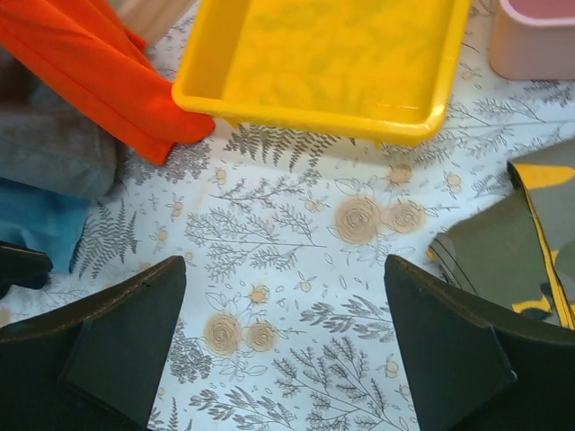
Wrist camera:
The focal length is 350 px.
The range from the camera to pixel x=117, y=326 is 90 mm.
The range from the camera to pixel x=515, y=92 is 298 mm.
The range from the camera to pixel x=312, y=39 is 370 mm.
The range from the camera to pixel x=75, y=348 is 73 mm.
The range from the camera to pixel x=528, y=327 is 76 mm.
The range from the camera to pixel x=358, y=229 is 322 mm.
